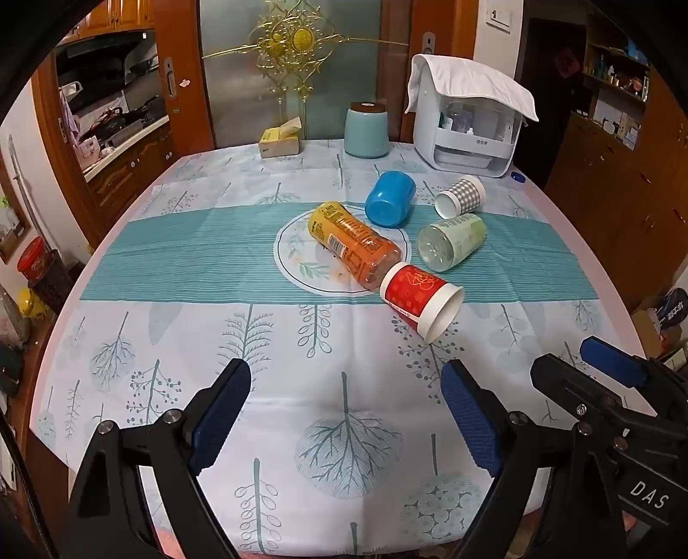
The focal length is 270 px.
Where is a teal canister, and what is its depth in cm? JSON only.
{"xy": [366, 131], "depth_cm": 54.6}
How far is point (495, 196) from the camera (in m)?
0.524
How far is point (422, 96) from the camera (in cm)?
49.0
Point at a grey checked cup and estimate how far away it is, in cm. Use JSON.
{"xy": [460, 196], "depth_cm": 40.3}
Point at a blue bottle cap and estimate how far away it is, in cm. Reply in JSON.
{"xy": [518, 177], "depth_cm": 60.6}
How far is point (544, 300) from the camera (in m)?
0.330
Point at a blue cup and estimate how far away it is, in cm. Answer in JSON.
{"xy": [389, 200], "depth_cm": 38.1}
